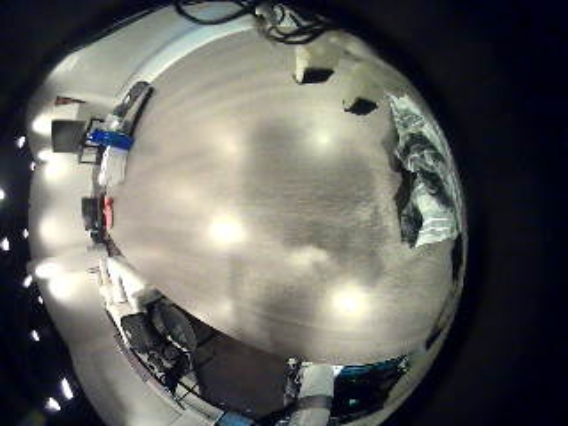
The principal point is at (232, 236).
The 3D distance between the spot at pixel (123, 274) and the spot at pixel (203, 274) comes to 187.0 cm.
The 3D distance between the spot at pixel (157, 323) and the spot at pixel (268, 338) comes to 134.3 cm.
The 3D distance between the spot at pixel (288, 334) and the spot at pixel (249, 249) comes to 17.8 cm.
